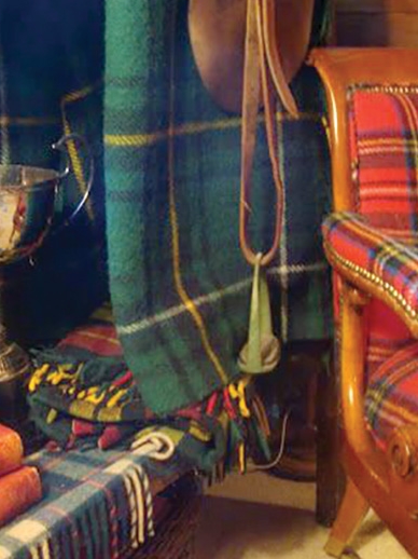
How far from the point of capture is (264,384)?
141 centimetres

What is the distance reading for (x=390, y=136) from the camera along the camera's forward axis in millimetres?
1303

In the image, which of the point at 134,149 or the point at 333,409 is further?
the point at 333,409

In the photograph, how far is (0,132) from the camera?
1.30 meters

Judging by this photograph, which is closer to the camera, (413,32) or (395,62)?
(395,62)

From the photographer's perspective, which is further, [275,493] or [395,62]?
[275,493]

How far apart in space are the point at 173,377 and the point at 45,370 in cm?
21

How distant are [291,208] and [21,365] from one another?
456mm

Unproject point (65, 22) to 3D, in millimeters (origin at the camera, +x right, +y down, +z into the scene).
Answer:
(-209, -372, 1330)

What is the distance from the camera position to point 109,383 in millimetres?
1229

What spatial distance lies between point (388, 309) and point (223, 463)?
315 millimetres

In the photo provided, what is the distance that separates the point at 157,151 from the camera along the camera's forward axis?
112 cm

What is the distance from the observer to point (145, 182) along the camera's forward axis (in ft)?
3.59

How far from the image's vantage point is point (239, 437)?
1245 mm

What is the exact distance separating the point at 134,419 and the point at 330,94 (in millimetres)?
540

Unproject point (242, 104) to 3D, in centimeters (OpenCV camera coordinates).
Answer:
(5, -24, 123)

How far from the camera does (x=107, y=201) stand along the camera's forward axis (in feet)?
3.58

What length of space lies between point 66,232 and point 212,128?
1.08 feet

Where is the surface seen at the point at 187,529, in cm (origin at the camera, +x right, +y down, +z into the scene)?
(-3, 37, 132)

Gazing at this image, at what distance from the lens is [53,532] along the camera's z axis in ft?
3.26

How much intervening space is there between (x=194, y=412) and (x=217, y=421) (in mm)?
38

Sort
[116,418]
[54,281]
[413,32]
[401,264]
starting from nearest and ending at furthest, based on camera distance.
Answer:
[401,264] → [116,418] → [54,281] → [413,32]

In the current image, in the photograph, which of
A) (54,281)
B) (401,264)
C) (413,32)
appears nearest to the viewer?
(401,264)
